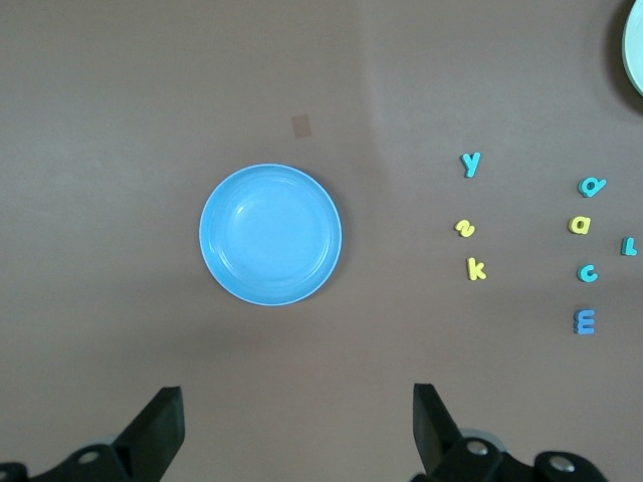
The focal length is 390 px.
> teleop here, will the blue plate fit between the pads at 0.14 metres open? Reply YES or NO.
NO
